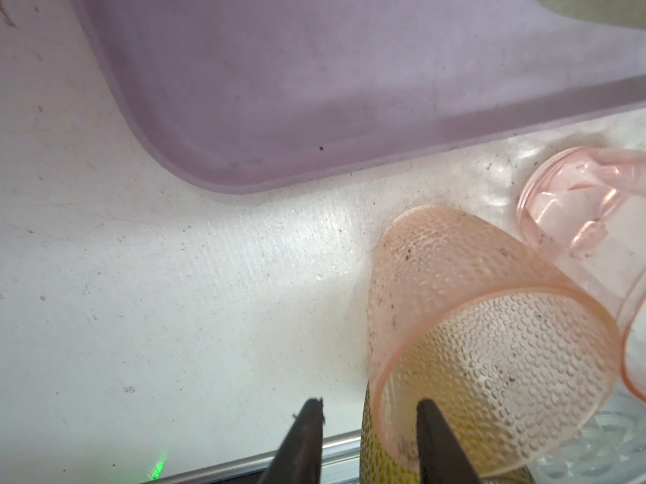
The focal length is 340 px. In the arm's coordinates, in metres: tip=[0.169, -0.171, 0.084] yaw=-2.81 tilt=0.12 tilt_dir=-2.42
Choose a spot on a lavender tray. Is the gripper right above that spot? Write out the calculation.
Lavender tray: at (302, 67)
Going straight down, the gripper lands at: (346, 273)
Gap right in the image ~ -0.015 m
Gap up in the image ~ 0.086 m
Image right, in the arm's axes = (cos(yaw), sin(yaw)) = (cos(-2.81), sin(-2.81)) = (-0.946, -0.326)
Image up, in the arm's axes = (-sin(yaw), cos(yaw)) = (0.326, -0.946)
Move = gap right * image right + gap up * image up = -0.015 * (-0.946, -0.326) + 0.086 * (0.326, -0.946) = (0.042, -0.076) m
New position = tip + move = (0.169, -0.171) + (0.042, -0.076) = (0.211, -0.247) m
Distance to move = sqrt(0.042**2 + (-0.076)**2) = 0.087 m
Lined up (within 0.02 m)? 0.087 >= 0.02, so no
